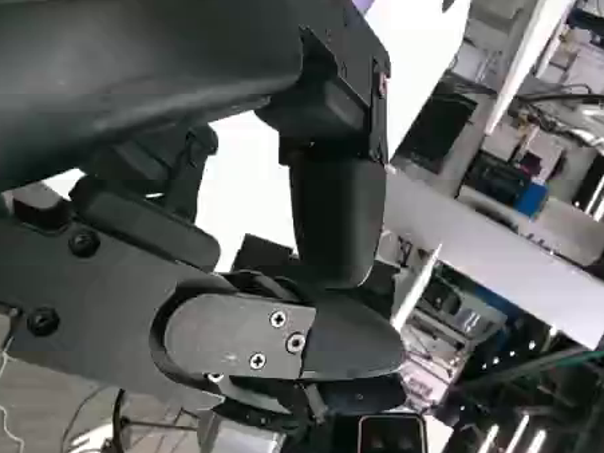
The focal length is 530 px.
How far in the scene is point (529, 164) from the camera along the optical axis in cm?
501.0

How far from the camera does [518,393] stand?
4831 mm

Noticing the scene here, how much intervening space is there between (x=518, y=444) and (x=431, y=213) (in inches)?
111.46

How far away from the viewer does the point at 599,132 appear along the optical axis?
2170 mm

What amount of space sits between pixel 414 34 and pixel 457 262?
2.465 meters

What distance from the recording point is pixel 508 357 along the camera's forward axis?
4.937 m

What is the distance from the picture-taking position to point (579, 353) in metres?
4.133

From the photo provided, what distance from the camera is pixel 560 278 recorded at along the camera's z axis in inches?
108.36

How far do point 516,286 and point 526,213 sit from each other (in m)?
2.414

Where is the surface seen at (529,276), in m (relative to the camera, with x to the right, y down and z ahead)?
(1.218, 0.270, 2.798)

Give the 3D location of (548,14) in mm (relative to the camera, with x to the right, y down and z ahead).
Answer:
(573, -496, 1206)

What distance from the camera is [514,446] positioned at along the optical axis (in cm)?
456.6

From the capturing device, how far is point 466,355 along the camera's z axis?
195.88 inches

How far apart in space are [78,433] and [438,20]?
182.6 centimetres

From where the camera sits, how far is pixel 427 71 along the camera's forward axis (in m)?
0.736

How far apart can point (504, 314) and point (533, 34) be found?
4.164 metres

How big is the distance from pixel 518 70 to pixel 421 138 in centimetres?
125.1

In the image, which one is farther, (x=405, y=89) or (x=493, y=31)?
(x=493, y=31)

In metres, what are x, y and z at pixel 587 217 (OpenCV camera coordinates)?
(2.640, -0.081, 4.813)
